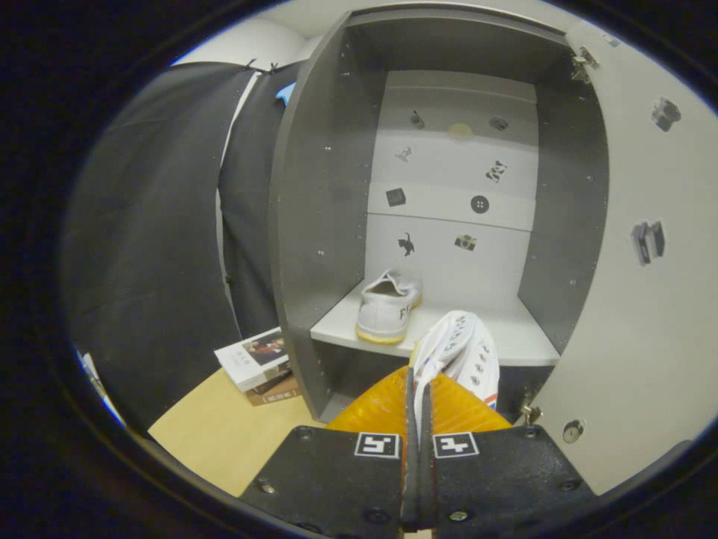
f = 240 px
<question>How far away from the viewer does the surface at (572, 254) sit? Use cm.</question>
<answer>24.1</answer>
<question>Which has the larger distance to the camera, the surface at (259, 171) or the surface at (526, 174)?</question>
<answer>surface at (259, 171)</answer>
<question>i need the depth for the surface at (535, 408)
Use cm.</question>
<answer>23.0</answer>
